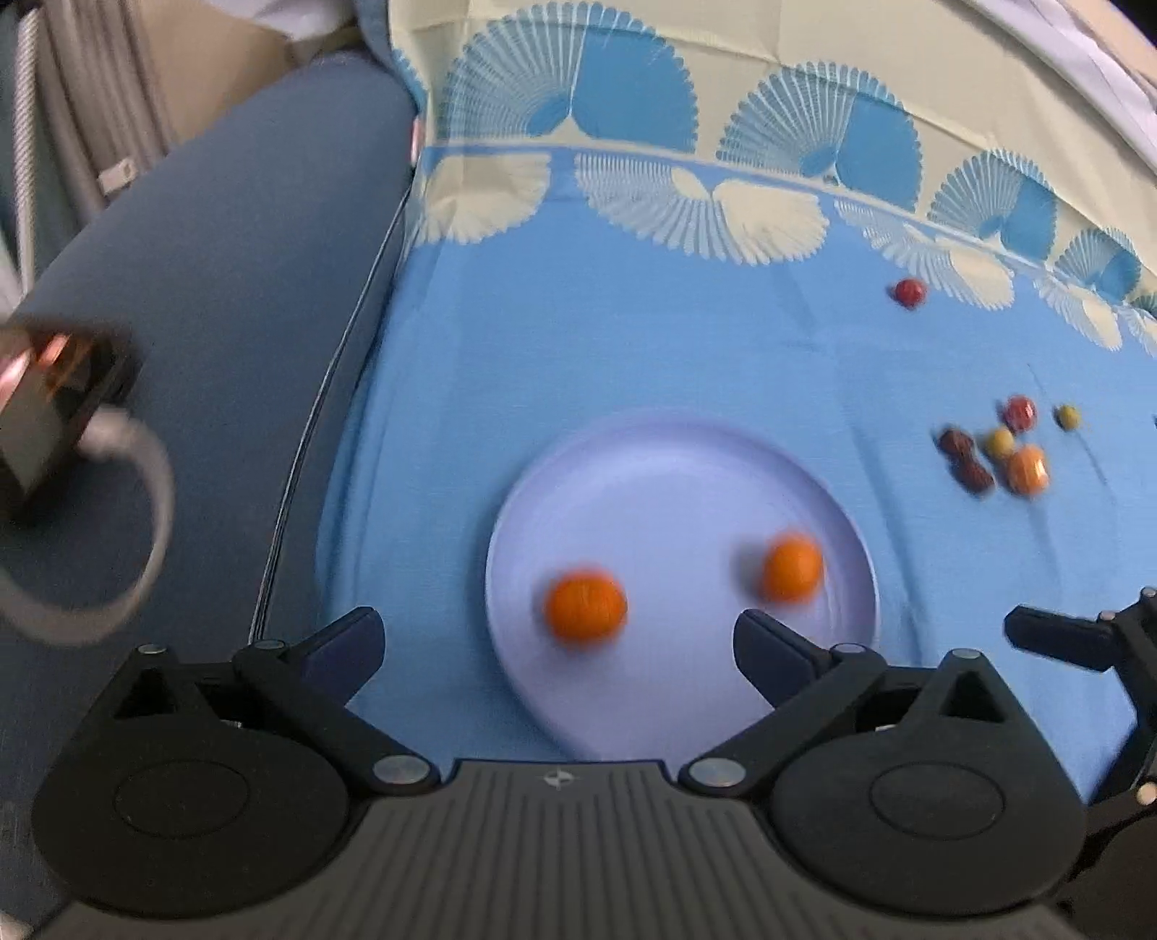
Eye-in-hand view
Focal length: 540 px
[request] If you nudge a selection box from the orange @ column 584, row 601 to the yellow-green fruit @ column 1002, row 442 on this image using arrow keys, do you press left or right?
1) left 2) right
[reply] 2
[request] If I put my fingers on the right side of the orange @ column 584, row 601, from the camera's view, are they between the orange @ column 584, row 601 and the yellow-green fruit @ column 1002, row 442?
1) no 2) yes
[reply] 2
